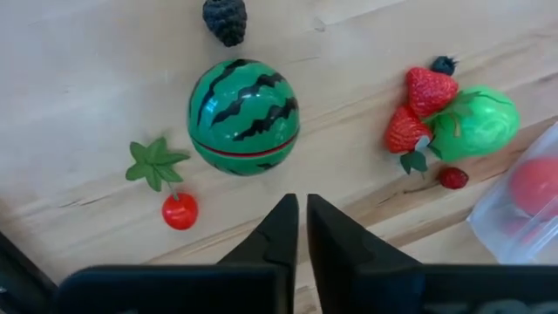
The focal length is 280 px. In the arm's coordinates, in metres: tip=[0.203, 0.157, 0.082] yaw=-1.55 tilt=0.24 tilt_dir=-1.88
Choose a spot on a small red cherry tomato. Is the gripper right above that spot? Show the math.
Small red cherry tomato: at (180, 210)
Where the gripper would land: (281, 161)
Offset right in the picture ≈ -0.061 m
Offset up in the picture ≈ -0.047 m
Picture right, in the arm's axes = (cos(yaw), sin(yaw)) = (cos(-1.55), sin(-1.55)) = (0.021, -1.000)
Picture up, in the arm's axes = (-sin(yaw), cos(yaw)) = (1.000, 0.021)
Move = offset right · picture right + offset up · picture up = -0.061 · (0.021, -1.000) + (-0.047) · (1.000, 0.021) = (-0.048, 0.060) m
Target = tip + move = (0.203, 0.157) + (-0.048, 0.060) = (0.155, 0.217) m
Distance to move = √((-0.048)² + 0.060²) = 0.077 m
Lined up (within 0.02 m)? 0.077 ≥ 0.02, so no
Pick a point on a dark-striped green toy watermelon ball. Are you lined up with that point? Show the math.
Dark-striped green toy watermelon ball: at (242, 117)
Where the gripper would land: (281, 161)
Offset right in the picture ≈ -0.018 m
Offset up in the picture ≈ 0.026 m
Picture right, in the arm's axes = (cos(yaw), sin(yaw)) = (cos(-1.55), sin(-1.55)) = (0.021, -1.000)
Picture up, in the arm's axes = (-sin(yaw), cos(yaw)) = (1.000, 0.021)
Move = offset right · picture right + offset up · picture up = -0.018 · (0.021, -1.000) + 0.026 · (1.000, 0.021) = (0.026, 0.019) m
Target = tip + move = (0.203, 0.157) + (0.026, 0.019) = (0.229, 0.176) m
Distance to move = √(0.026² + 0.019²) = 0.032 m
Lined up (within 0.02 m)? 0.032 ≥ 0.02, so no
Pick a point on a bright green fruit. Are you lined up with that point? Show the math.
Bright green fruit: at (476, 122)
Where the gripper would land: (281, 161)
Offset right in the picture ≈ 0.138 m
Offset up in the picture ≈ 0.008 m
Picture right, in the arm's axes = (cos(yaw), sin(yaw)) = (cos(-1.55), sin(-1.55)) = (0.021, -1.000)
Picture up, in the arm's axes = (-sin(yaw), cos(yaw)) = (1.000, 0.021)
Move = offset right · picture right + offset up · picture up = 0.138 · (0.021, -1.000) + 0.008 · (1.000, 0.021) = (0.011, -0.138) m
Target = tip + move = (0.203, 0.157) + (0.011, -0.138) = (0.214, 0.019) m
Distance to move = √(0.011² + (-0.138)²) = 0.138 m
Lined up (within 0.02 m)? 0.138 ≥ 0.02, so no
